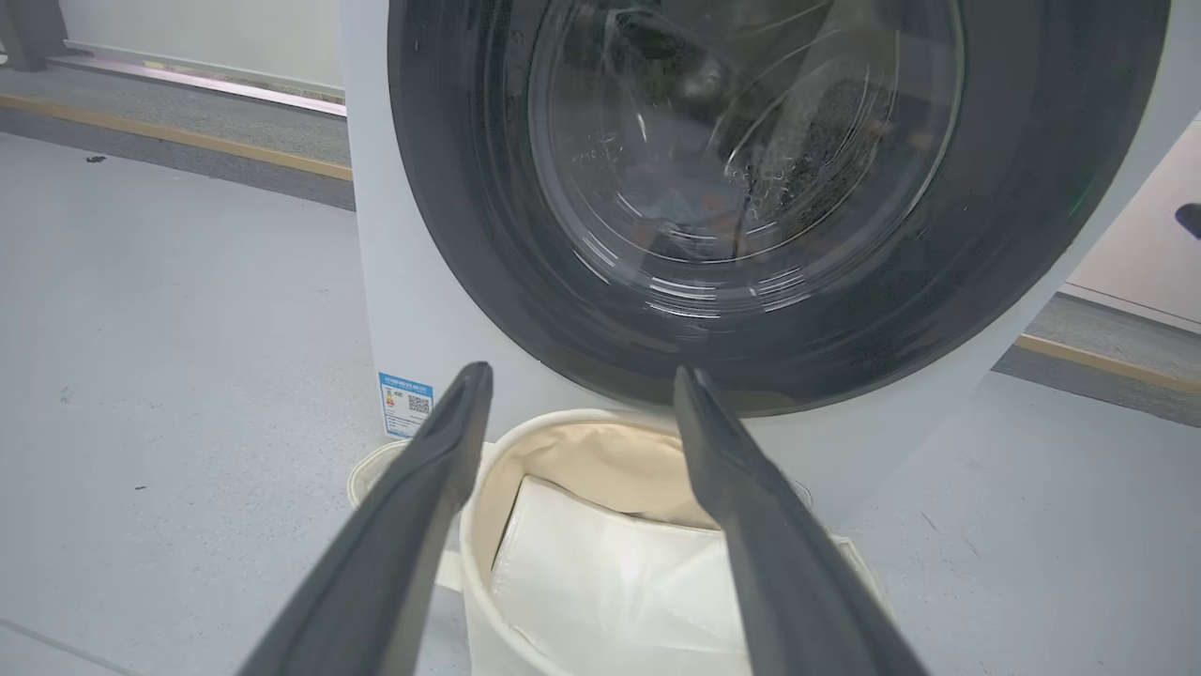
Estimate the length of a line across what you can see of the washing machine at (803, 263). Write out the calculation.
True size ≈ 62.0 cm
Endpoints: (363, 263), (1077, 263)
Size in the image = 1077 - 363 = 714 px
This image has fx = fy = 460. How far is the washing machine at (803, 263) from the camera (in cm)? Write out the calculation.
Depth = focal length × true size / size in the image = 460 × 62.0 / 714 = 39.9 cm
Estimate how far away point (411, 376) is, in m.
0.551
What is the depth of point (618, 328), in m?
0.418
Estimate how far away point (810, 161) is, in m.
0.373
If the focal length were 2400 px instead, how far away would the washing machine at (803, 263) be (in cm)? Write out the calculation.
Depth = focal length × true size / size in the image = 2400 × 62.0 / 714 = 208.4 cm
